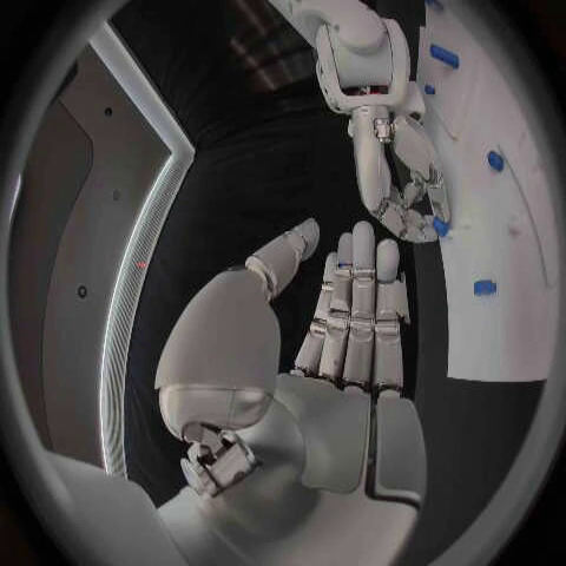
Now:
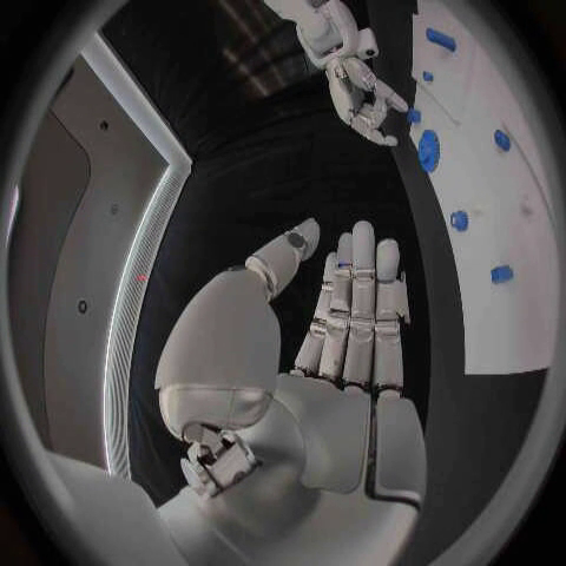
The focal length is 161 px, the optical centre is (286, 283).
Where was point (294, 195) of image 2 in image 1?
[295, 191]
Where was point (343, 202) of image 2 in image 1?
[343, 202]
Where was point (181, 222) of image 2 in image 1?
[182, 211]
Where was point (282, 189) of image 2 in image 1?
[283, 184]
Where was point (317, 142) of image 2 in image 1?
[320, 139]
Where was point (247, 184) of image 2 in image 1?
[249, 177]
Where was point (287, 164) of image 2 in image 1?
[289, 160]
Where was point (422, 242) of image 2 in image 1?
[416, 249]
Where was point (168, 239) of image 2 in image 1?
[168, 228]
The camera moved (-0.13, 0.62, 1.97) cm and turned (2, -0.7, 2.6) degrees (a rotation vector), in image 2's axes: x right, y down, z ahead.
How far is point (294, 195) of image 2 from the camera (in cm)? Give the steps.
Same point in image 1: (295, 191)
Lens distortion: too large to triangulate
Depth ≈ 76.6 cm
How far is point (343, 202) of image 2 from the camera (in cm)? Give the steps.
Same point in image 1: (343, 202)
Lens distortion: too large to triangulate
Depth ≈ 65.4 cm
